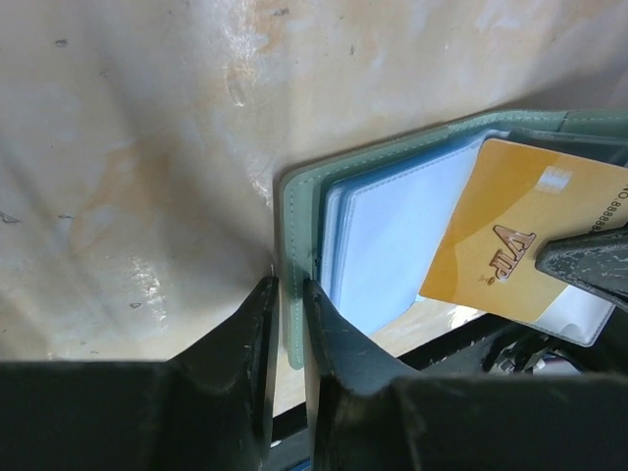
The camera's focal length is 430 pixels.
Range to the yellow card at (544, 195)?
0.149 m.
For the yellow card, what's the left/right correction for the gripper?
Right 0.091 m.
